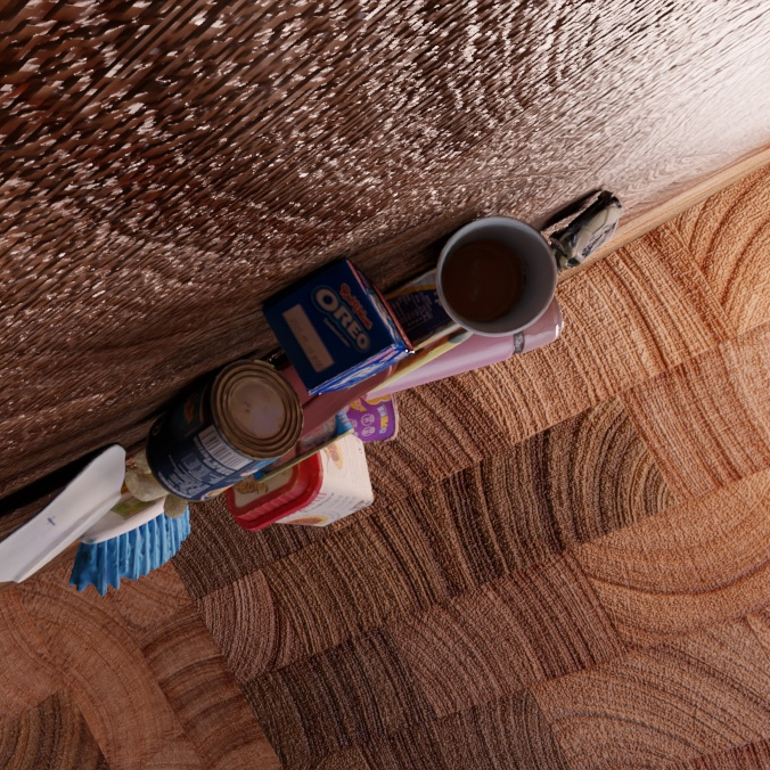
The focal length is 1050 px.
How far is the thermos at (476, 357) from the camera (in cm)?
98.9
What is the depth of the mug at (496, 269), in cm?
73.8
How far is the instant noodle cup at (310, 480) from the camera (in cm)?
103.4
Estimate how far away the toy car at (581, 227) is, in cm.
99.3
